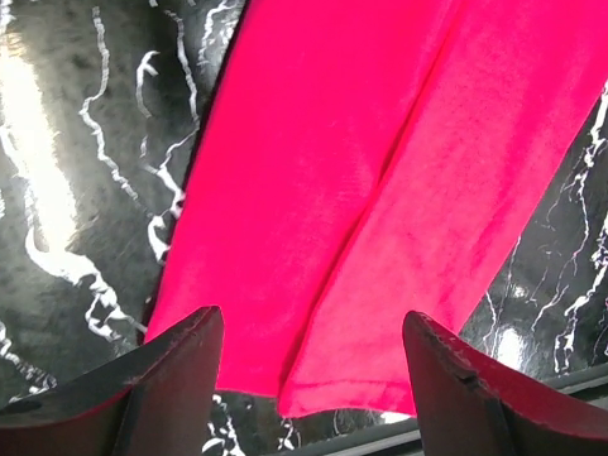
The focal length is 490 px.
Input: Before grasping the red cloth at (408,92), does the gripper need to go left? Return JSON.
Output: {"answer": false}
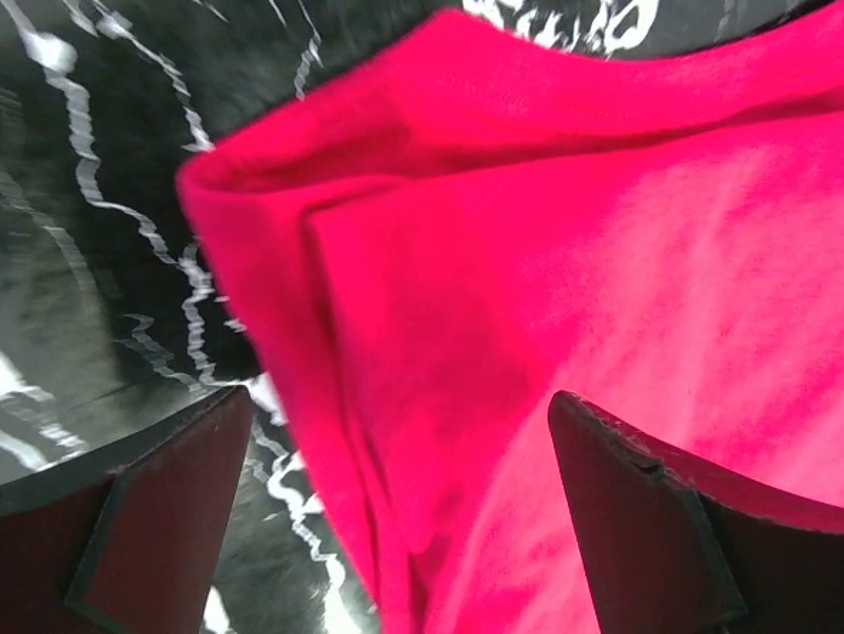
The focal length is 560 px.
Input: Before grasping the red cloth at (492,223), does the gripper need to go left? Return JSON.
Output: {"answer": false}
